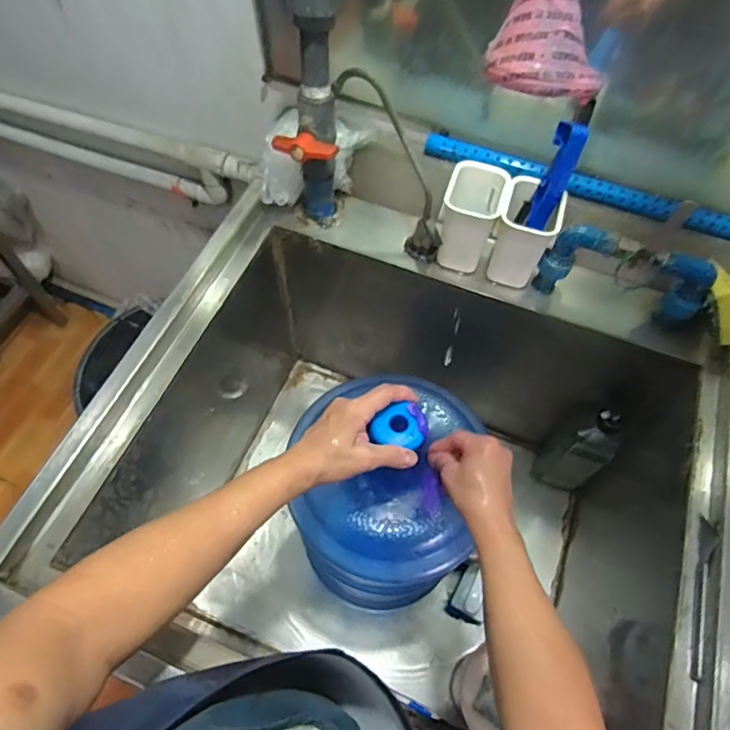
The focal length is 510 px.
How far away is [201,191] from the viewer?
992 mm

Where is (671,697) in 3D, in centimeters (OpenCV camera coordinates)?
(29.2, 31.6, 47.0)

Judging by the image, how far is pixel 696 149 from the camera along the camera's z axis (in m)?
0.62

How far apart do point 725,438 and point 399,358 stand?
1.886 ft

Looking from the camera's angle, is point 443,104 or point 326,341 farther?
point 326,341

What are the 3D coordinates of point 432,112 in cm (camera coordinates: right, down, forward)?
(9.4, -34.7, 72.6)

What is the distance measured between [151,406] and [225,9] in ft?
1.75

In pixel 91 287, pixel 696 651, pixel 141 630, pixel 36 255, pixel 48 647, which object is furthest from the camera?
pixel 91 287

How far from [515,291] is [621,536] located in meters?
0.56

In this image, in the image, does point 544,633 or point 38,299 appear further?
point 38,299

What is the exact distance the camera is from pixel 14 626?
0.31m

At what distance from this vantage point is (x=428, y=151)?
2.388 ft

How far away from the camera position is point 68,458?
1.785 feet

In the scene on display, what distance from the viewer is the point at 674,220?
538 mm

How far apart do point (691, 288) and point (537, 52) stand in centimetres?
45.2

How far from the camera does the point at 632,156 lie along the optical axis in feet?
2.16

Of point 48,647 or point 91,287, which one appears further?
point 91,287

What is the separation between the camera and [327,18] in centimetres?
56.3

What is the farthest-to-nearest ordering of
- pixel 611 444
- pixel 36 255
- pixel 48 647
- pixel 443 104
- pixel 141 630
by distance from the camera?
pixel 36 255, pixel 611 444, pixel 443 104, pixel 141 630, pixel 48 647

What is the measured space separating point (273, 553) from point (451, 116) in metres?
0.74

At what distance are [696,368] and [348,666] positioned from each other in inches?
23.55

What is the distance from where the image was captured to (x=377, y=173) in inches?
30.52

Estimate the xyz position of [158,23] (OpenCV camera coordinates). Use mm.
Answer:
(-301, -498, 780)
